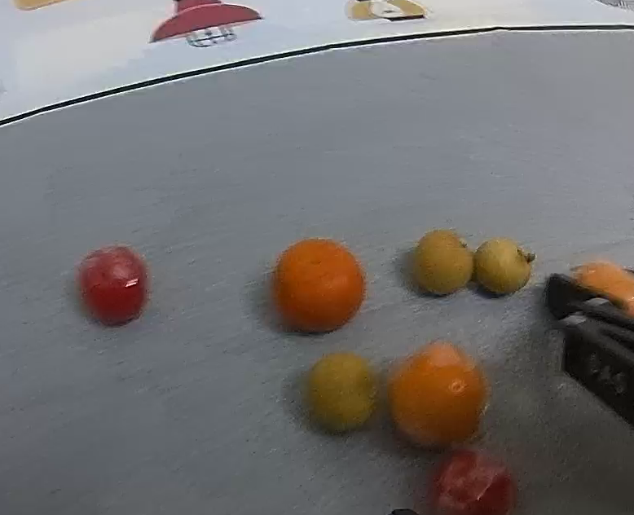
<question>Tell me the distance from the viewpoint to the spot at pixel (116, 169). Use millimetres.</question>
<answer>Around 317 millimetres.</answer>
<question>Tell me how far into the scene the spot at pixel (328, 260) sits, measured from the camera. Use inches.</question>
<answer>Around 9.7 inches.</answer>
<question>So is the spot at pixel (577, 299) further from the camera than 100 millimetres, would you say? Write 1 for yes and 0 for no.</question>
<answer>1</answer>
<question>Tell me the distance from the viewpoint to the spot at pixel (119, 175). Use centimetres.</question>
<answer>Around 31.4 centimetres.</answer>
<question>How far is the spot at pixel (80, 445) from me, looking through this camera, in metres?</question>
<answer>Around 0.214 metres.</answer>
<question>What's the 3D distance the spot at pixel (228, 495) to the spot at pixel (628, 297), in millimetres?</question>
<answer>Around 185 millimetres.</answer>
